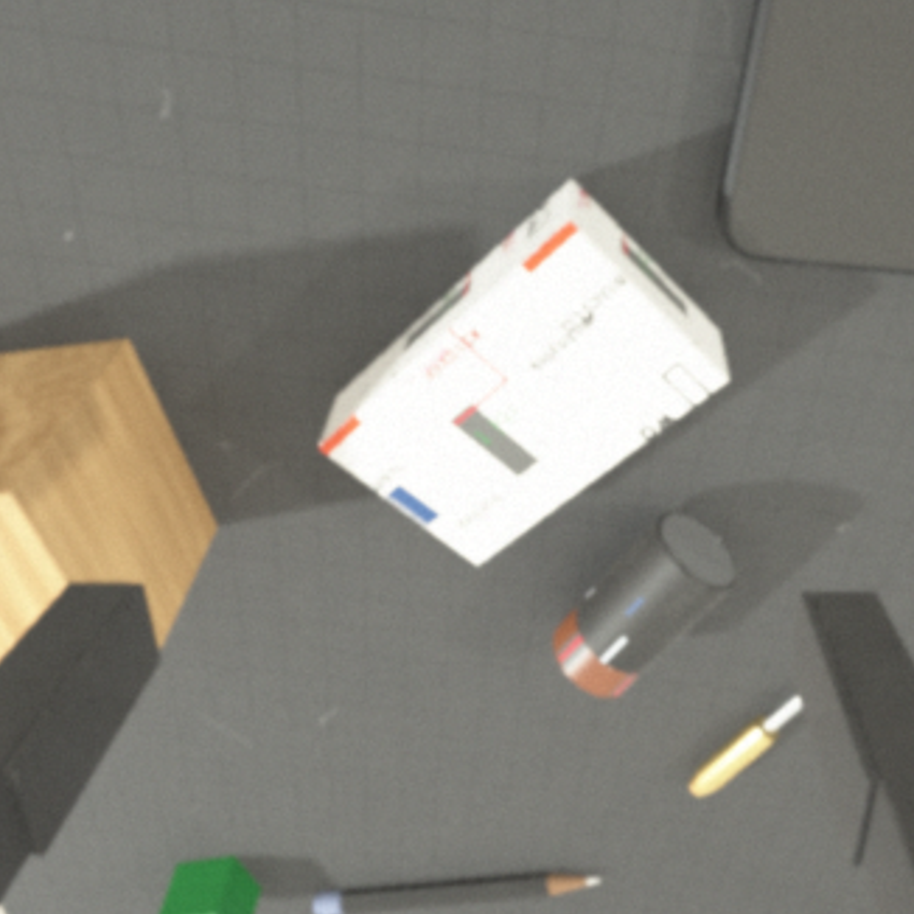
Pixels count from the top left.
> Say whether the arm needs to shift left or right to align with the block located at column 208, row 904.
left
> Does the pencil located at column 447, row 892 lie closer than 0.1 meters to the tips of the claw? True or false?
false
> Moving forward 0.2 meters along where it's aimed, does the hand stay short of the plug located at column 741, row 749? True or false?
false
